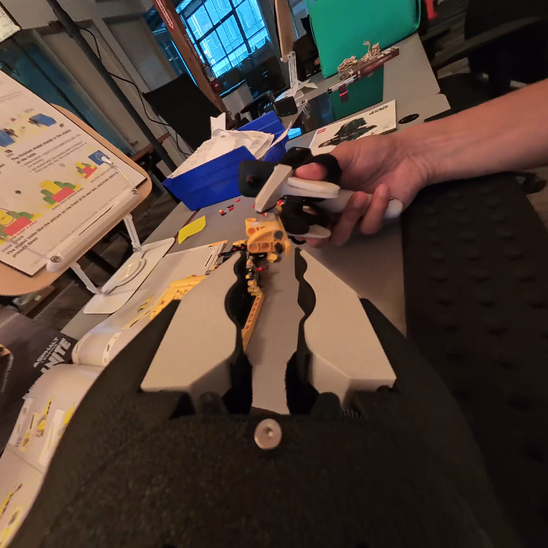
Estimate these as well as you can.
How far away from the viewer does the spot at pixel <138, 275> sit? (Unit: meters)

0.52 metres

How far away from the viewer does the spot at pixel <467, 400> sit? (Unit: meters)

0.13 metres

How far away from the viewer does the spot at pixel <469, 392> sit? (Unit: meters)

0.13 metres

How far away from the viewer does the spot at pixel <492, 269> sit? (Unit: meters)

0.17 metres

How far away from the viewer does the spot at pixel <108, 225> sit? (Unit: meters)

0.44 metres

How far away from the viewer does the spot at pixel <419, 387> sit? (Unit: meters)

0.06 metres

